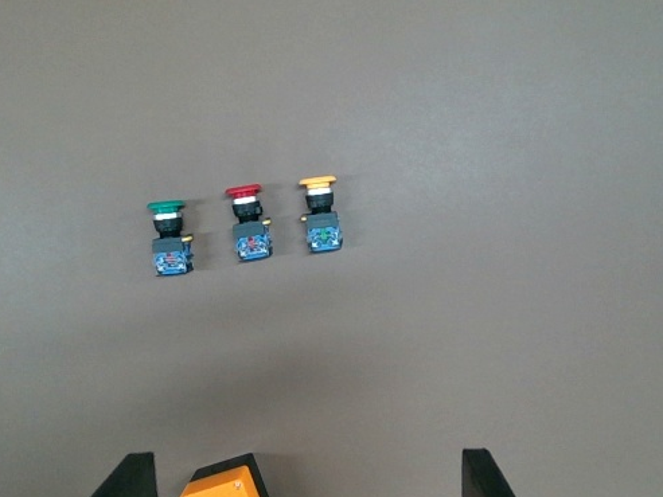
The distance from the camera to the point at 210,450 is 59.1 centimetres.
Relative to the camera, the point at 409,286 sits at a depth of 57.1 centimetres.
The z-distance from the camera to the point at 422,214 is 56.5 centimetres.
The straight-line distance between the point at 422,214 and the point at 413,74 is 14.7 centimetres.
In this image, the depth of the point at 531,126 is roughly 55.3 centimetres.
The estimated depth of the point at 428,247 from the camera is 56.7 centimetres.
